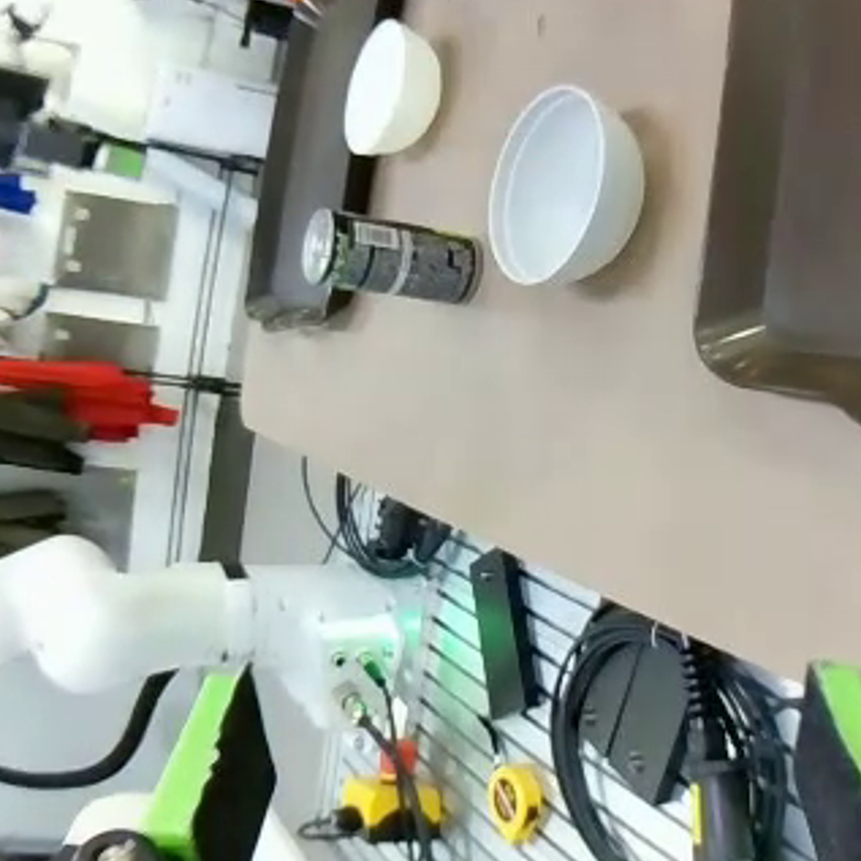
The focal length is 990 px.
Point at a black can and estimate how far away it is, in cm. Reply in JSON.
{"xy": [362, 256], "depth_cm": 63.7}
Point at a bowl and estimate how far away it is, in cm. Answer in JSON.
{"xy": [392, 88], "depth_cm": 75.8}
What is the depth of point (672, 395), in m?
0.498
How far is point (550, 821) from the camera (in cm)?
78.9
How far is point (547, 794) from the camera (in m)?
0.797
